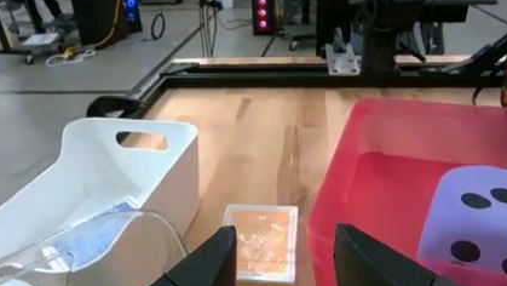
How far apart sideways are the gripper tips and the lilac die located at (x=502, y=221), and in what direction?
A) right 14cm
B) left 14cm
A

